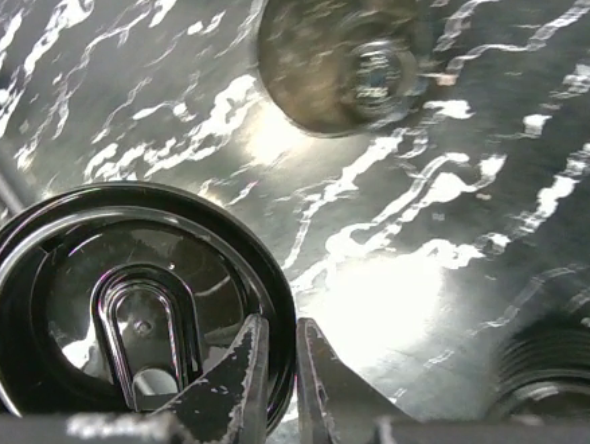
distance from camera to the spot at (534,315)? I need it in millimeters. It's roughly 317 millimeters from the lens.
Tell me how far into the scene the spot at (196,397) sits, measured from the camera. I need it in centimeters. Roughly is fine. Its depth is about 9 centimeters.
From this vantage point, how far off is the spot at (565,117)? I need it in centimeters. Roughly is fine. Looks like 31 centimeters.
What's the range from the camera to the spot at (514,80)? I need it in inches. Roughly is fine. It's 12 inches away.
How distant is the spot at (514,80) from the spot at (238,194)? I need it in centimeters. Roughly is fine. Somewhere around 19 centimeters.
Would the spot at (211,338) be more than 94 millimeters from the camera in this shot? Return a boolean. True
